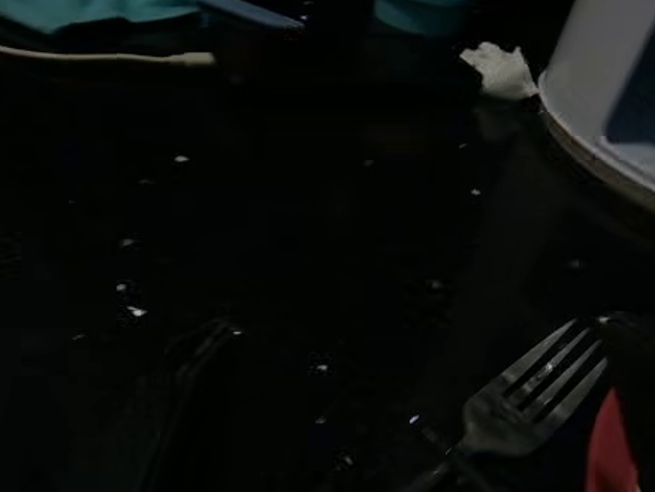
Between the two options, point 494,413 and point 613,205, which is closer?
point 494,413

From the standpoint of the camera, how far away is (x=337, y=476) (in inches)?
6.67

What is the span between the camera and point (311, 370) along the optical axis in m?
0.20

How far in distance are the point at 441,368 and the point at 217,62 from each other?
23.3 cm

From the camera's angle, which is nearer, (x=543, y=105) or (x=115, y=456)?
(x=115, y=456)

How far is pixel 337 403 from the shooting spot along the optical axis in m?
0.19

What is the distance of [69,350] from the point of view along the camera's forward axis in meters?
0.19

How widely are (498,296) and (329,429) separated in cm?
10.3

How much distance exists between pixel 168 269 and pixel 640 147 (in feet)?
0.89

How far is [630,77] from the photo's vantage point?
0.33m

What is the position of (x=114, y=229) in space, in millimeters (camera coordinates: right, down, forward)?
(-82, -6, 239)

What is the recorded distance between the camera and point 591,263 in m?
0.28

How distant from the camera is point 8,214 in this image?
0.23 m

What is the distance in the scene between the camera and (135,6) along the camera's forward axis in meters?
0.39

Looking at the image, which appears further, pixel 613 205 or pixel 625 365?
pixel 613 205

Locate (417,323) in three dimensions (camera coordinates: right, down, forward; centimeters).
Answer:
(3.4, 2.9, 22.7)

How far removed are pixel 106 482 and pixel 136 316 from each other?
0.14m
